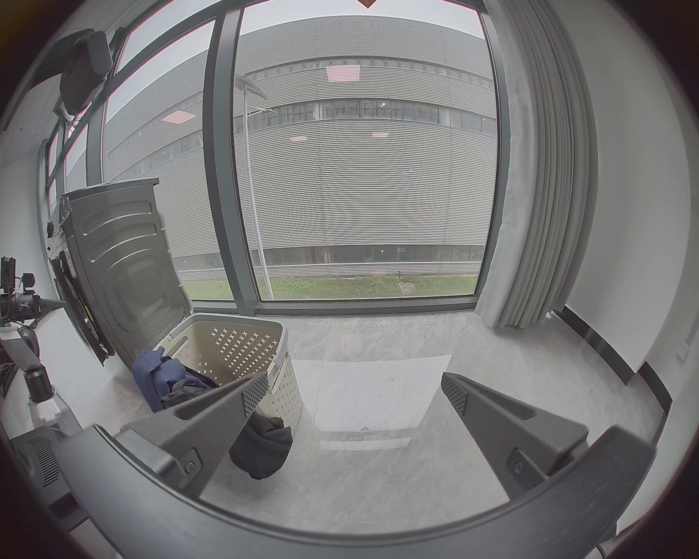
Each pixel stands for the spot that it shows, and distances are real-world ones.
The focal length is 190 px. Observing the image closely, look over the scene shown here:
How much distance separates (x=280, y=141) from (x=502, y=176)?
118.2 centimetres

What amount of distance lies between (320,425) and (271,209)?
0.990 meters

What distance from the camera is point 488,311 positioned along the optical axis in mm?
884

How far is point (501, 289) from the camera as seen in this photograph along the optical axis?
79.2cm

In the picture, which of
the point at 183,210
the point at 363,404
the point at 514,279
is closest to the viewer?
the point at 363,404

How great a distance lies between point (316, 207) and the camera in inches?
36.33

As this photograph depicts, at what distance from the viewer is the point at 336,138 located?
0.774 m

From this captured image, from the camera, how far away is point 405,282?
110.9cm

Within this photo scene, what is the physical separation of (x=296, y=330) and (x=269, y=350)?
44.5 cm

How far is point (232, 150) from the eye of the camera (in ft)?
2.488

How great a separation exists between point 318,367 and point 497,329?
98.7 cm

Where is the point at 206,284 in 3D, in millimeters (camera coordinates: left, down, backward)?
(975, 33, -1098)

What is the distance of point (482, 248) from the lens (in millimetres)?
1016

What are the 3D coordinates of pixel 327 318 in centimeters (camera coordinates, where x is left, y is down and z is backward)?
(12.8, 22.4, -108.2)

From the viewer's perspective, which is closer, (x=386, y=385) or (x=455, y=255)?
(x=386, y=385)

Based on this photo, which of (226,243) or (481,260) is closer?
(226,243)

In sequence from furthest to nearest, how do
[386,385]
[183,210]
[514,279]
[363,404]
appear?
[183,210] > [514,279] > [386,385] > [363,404]

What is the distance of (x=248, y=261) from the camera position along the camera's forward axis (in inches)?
40.30

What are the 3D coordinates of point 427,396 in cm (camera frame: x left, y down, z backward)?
(-29.0, 43.5, -60.8)

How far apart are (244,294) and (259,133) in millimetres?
862

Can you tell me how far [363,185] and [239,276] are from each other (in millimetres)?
805

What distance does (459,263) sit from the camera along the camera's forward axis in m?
1.058

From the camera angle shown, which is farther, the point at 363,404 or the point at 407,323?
the point at 407,323
